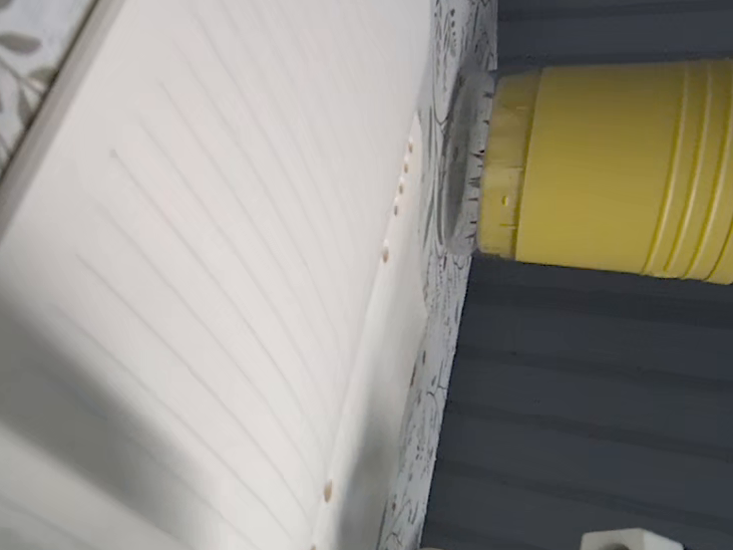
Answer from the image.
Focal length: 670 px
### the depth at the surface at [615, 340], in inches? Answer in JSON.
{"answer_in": 28.6}

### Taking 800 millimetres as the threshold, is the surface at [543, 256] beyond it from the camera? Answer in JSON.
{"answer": false}

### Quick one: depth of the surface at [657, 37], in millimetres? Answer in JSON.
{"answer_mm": 706}

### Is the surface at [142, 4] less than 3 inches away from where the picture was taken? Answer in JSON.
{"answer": false}

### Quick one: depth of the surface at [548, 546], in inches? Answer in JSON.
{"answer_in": 25.9}

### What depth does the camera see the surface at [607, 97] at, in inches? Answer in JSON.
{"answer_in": 17.0}

